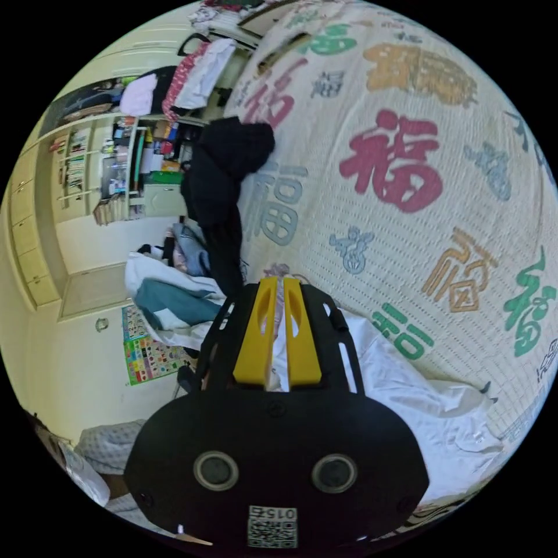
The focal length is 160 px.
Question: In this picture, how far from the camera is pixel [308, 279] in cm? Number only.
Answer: 23.7

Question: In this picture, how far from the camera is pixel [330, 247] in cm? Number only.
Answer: 20.0

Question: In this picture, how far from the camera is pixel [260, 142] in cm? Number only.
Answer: 20.4

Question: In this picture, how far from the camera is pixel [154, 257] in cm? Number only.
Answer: 34.1

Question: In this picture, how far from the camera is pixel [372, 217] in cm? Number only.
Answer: 15.4

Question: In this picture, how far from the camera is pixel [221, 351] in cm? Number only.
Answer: 6.8

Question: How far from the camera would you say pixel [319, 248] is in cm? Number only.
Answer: 21.2

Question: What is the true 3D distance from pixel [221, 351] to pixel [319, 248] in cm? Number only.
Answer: 18.3

